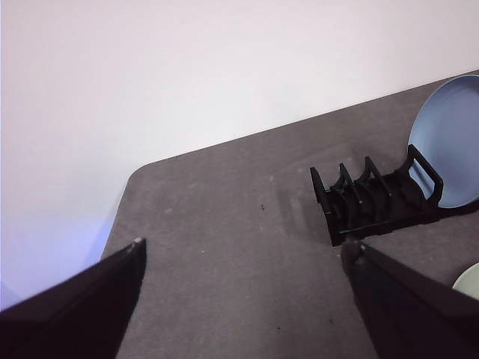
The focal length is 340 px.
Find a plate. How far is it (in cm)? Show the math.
Location: (444, 131)
Opposite edges: (443, 84), (443, 207)
Apparent size = 207 - 84 = 123 px
Physical size ~ 20.0 cm
Depth = focal length * physical size / apparent size = 340 * 20.0 / 123 = 55.3 cm
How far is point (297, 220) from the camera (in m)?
0.627
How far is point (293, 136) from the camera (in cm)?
83.9
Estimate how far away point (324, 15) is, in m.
0.737
